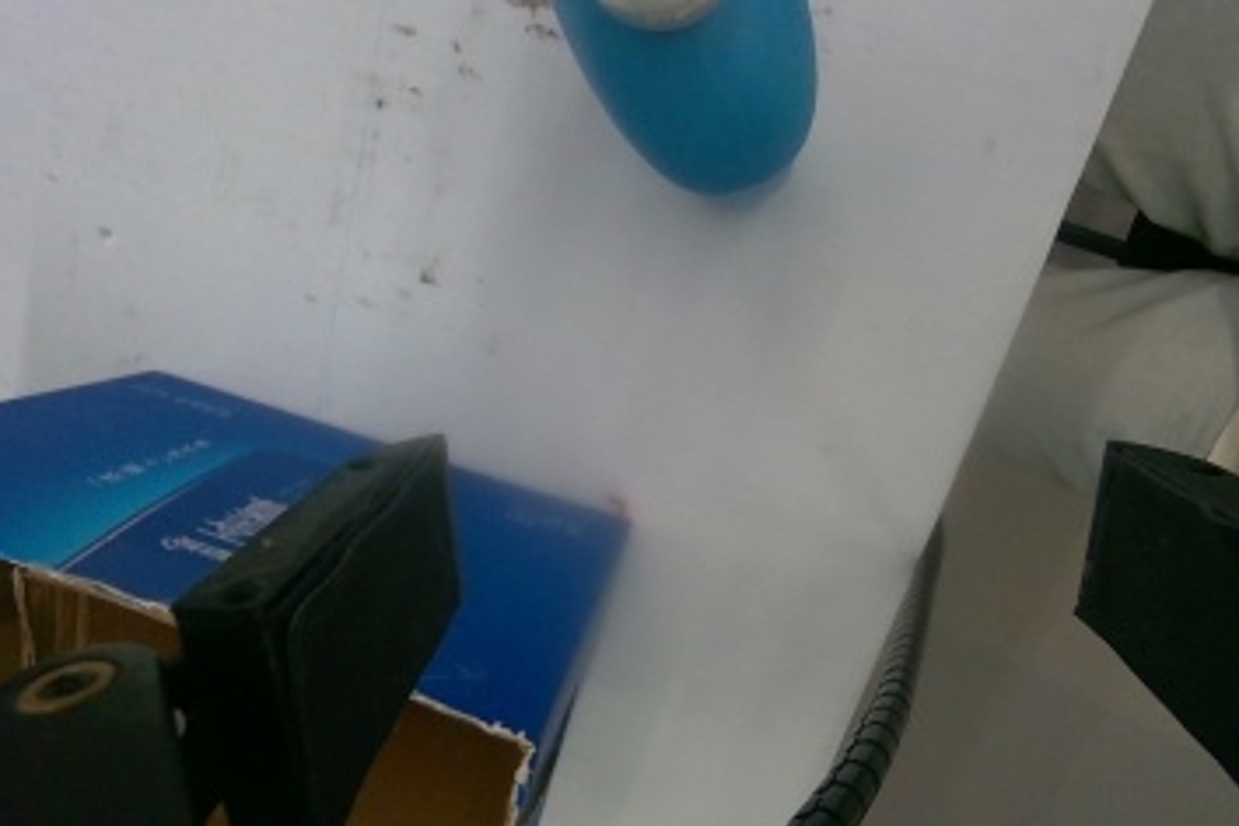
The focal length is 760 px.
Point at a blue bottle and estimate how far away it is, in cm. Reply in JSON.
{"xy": [701, 64], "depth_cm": 15.2}
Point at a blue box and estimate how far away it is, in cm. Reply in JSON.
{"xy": [124, 477], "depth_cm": 26.8}
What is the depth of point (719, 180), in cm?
18.3
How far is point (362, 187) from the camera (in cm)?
33.7
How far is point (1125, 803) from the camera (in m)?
1.094
